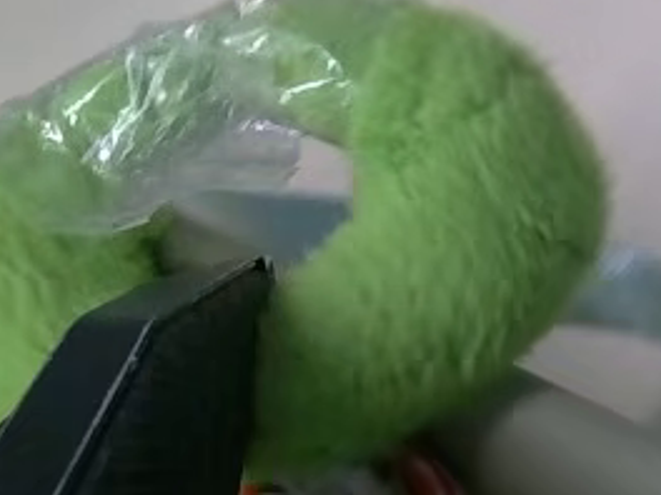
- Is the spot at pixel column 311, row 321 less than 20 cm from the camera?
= Yes
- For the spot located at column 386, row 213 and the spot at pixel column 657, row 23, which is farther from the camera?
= spot at pixel column 657, row 23
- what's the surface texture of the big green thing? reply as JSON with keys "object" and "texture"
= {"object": "big green thing", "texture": "fuzzy"}
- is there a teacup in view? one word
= No
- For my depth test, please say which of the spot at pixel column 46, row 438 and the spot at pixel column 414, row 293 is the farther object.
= spot at pixel column 414, row 293
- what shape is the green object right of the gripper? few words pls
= curved, like a thick hook
